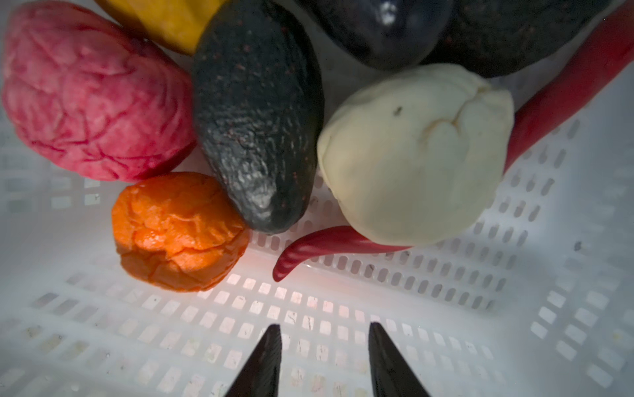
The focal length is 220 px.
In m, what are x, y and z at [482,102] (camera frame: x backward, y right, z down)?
(-0.082, 0.059, -0.036)

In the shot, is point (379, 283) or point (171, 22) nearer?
point (171, 22)

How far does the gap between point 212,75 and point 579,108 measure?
0.168 m

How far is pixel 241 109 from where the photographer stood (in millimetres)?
89

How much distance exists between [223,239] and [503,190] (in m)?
0.166

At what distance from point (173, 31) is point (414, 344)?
224 millimetres

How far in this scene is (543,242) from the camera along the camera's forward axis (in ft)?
0.469

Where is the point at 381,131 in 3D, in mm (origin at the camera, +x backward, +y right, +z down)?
(-84, 22, -27)

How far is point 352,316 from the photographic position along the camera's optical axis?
16.8 centimetres

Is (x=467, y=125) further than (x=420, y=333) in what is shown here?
No

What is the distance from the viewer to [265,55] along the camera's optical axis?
8.7 cm

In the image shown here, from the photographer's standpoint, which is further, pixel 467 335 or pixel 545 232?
pixel 467 335

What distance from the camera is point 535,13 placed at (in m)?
0.071

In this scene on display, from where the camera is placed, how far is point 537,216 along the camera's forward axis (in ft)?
0.454

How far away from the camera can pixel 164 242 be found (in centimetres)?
11.1

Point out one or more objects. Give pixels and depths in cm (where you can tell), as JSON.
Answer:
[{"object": "pink bumpy ball", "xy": [92, 93], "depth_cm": 8.5}, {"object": "cream lumpy ball", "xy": [415, 154]}, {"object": "long red strip", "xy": [322, 247], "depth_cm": 14.2}]

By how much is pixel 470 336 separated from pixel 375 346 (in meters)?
0.128

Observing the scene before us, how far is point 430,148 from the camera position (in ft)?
0.267
